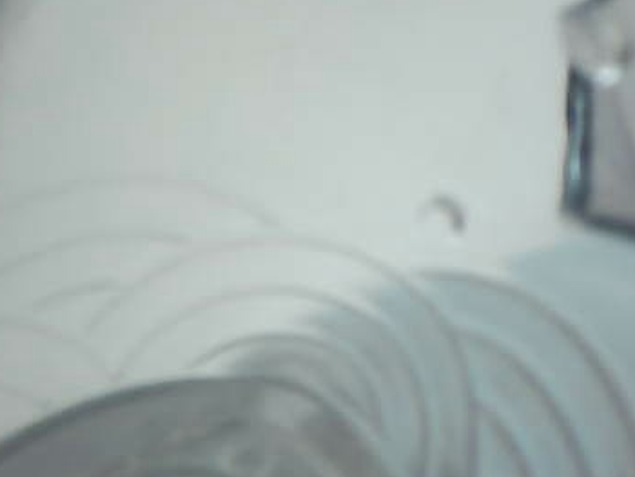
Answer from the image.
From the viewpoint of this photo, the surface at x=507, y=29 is 8.8 inches away.
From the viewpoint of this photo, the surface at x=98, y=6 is 12.8 inches away.
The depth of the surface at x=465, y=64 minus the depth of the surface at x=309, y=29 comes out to -1.4 inches.
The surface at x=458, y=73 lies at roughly 8.9 inches from the camera.
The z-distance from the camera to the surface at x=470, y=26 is 9.1 inches.
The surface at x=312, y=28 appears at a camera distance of 10.3 inches.
